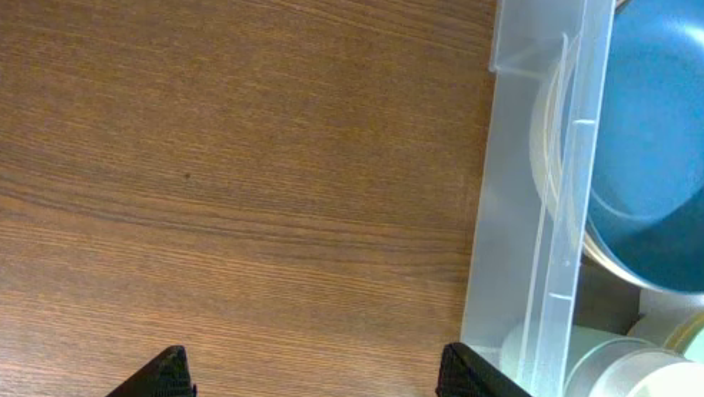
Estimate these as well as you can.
Q: In the left-right direction, how far is the blue bowl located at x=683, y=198 from the fingers?
A: Right: 27 cm.
Q: Report the distance the blue bowl lies ahead of the fingertips along the gripper's heading.
A: ~24 cm.
